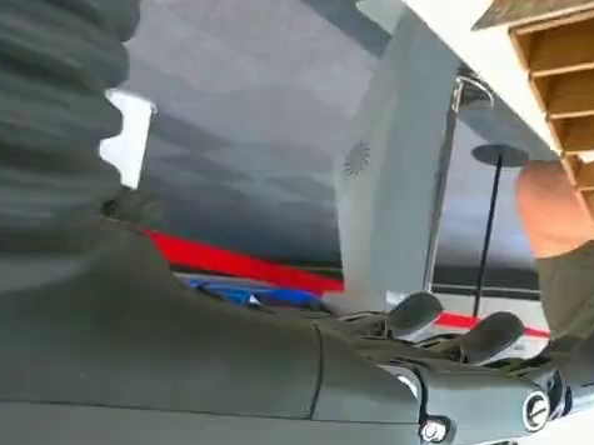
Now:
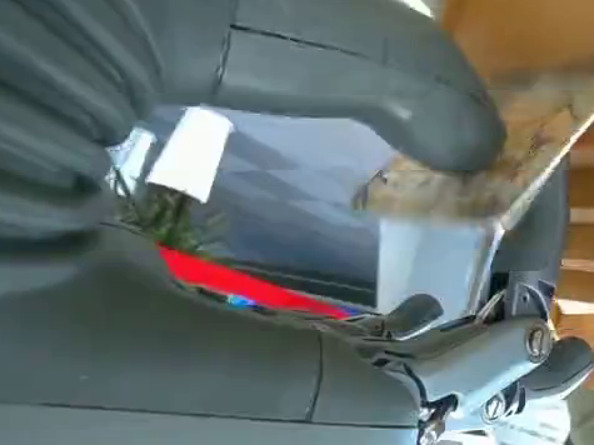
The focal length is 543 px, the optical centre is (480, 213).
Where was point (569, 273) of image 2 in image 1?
[582, 124]
